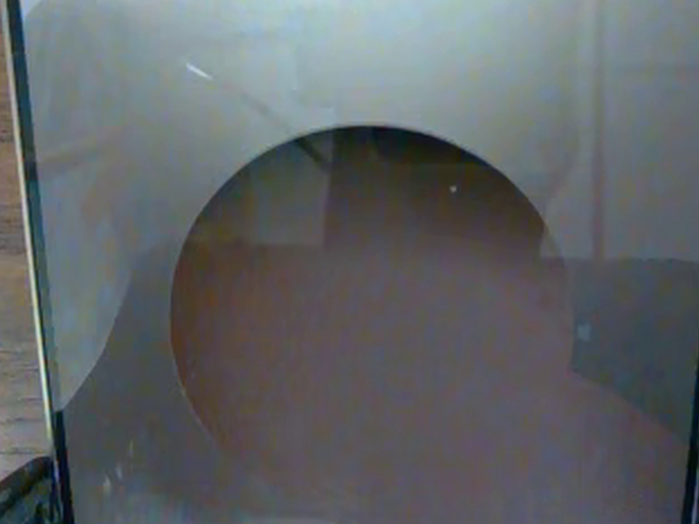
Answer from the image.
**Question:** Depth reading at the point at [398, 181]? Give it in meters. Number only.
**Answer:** 0.083

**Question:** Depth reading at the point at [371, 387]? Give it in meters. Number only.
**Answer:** 0.089

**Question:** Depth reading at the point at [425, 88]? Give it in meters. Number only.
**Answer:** 0.079

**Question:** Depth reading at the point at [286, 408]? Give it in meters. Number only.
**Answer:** 0.090

